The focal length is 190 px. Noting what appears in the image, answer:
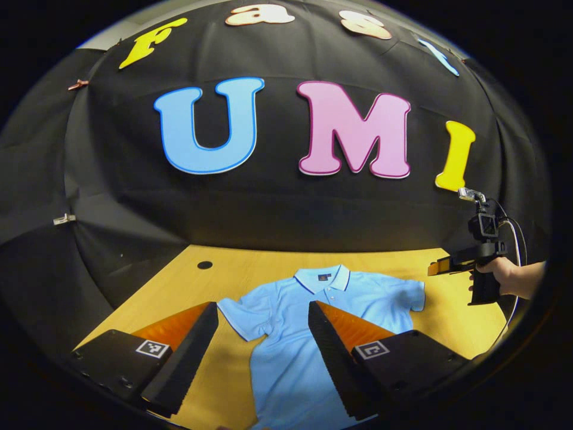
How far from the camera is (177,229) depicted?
637 mm

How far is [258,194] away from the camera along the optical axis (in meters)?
0.55

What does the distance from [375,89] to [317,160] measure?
0.32 metres

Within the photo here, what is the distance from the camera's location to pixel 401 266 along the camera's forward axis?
0.55 m

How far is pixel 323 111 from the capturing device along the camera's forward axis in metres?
0.43

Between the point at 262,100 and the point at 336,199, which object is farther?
the point at 336,199

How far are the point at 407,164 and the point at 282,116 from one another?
1.286 ft

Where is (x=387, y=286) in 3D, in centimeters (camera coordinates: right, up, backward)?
(29.4, -22.7, -46.5)

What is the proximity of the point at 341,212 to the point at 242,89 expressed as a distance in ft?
1.60

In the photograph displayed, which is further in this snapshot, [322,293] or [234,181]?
[234,181]

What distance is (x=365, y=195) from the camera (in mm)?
535

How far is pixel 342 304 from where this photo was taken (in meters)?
0.40

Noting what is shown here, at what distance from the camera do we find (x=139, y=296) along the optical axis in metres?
0.37

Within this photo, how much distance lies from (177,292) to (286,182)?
18.03 inches

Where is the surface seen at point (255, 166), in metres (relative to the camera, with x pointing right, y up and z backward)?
(-0.083, 0.149, -0.501)

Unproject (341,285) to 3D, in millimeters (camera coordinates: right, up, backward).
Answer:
(151, -214, -479)

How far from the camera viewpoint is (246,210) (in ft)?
1.91

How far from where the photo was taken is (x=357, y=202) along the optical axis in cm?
54.6

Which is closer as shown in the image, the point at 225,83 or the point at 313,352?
the point at 313,352

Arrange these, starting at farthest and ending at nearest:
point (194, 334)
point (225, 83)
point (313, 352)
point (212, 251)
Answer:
point (212, 251)
point (225, 83)
point (313, 352)
point (194, 334)

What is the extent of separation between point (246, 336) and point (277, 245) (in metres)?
0.40

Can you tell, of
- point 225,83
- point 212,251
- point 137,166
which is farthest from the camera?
point 212,251

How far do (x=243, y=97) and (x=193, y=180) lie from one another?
1.009 ft
